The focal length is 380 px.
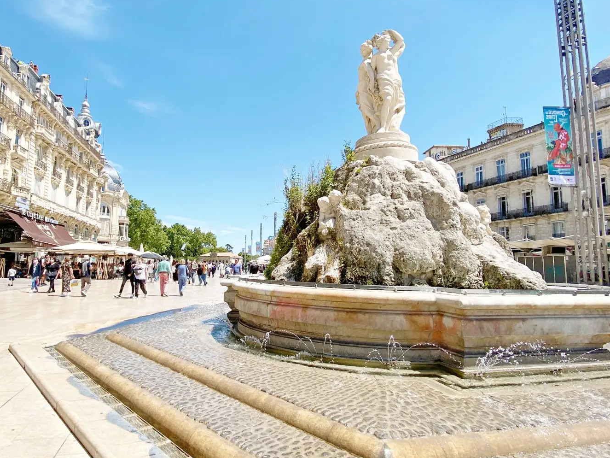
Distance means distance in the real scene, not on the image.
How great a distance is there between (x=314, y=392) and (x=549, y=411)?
5.83ft

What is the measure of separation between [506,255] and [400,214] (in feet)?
6.98

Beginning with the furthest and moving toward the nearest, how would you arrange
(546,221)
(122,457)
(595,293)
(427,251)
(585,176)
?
(546,221) → (585,176) → (427,251) → (595,293) → (122,457)

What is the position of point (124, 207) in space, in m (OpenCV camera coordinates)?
(-26.09, -3.14, 51.99)

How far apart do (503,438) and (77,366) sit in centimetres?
429

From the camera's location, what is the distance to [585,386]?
3.96 m

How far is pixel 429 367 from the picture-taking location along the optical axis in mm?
4300

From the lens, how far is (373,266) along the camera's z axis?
5.66 metres

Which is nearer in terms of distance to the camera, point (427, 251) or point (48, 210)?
point (427, 251)

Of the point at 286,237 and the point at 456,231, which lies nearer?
the point at 456,231

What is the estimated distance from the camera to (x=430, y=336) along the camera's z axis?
4346 mm

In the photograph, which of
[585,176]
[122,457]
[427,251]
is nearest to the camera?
[122,457]

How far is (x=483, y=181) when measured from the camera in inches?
1251

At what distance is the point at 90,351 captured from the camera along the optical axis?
465cm

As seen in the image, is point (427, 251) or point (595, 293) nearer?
point (595, 293)

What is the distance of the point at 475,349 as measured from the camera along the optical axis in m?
4.13

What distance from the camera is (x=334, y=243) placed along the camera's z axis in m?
6.13

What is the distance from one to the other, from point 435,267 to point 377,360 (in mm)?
2080

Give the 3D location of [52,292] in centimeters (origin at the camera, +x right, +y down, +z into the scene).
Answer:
(-1052, 264, 1467)

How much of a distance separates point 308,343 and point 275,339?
1.78ft

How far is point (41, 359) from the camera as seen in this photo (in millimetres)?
4363

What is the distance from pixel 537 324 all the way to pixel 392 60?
234 inches

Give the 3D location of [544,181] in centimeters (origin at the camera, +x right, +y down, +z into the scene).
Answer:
(1583, -321, 2801)
